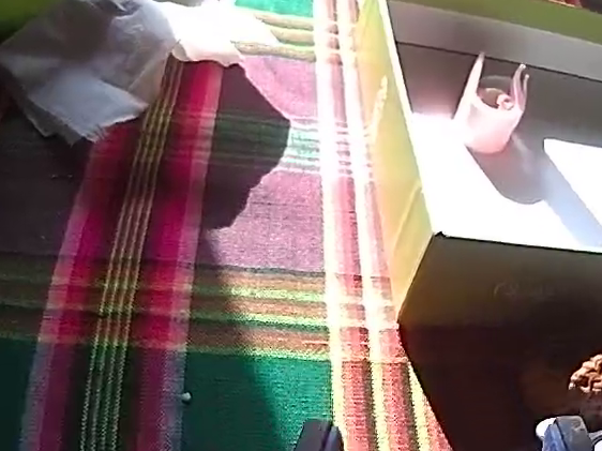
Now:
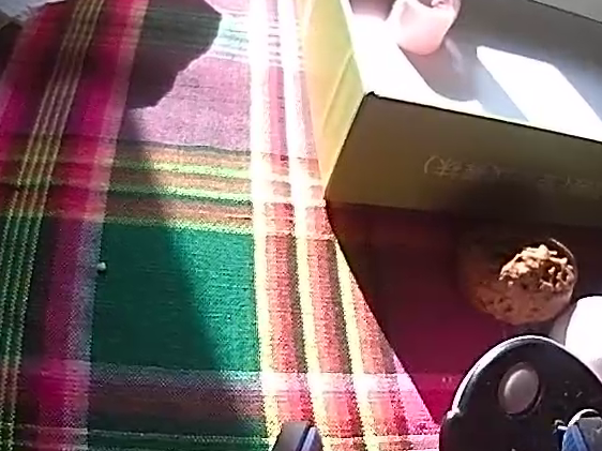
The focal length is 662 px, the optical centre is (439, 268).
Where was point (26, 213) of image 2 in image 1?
[110, 342]
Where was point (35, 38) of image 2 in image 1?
[108, 152]
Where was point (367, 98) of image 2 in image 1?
[436, 237]
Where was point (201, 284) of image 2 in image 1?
[282, 411]
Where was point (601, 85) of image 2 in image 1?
out of view
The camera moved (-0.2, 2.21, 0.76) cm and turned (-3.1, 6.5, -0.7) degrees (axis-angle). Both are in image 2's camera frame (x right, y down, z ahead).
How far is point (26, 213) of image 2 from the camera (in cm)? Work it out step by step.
Same point in image 1: (110, 342)
Lens distortion: too large to triangulate
Estimated depth ≈ 13.2 cm
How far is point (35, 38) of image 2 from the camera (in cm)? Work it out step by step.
Same point in image 1: (108, 152)
Lens distortion: too large to triangulate
Estimated depth ≈ 16.3 cm
